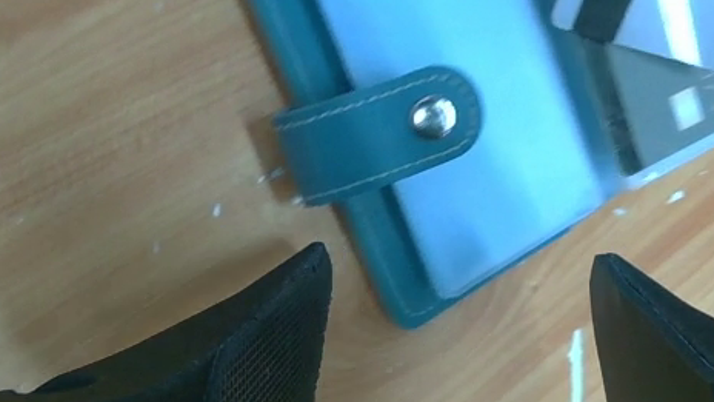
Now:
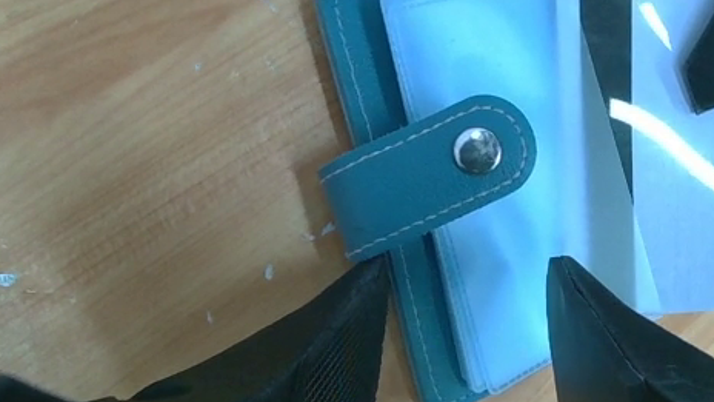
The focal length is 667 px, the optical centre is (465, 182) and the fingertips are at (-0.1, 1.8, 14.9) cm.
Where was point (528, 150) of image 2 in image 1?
[476, 118]
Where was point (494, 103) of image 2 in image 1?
[447, 74]
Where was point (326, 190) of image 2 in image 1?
[280, 138]
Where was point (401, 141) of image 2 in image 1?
[355, 103]
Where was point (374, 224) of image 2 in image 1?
[329, 175]
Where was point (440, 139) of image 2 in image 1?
[394, 105]
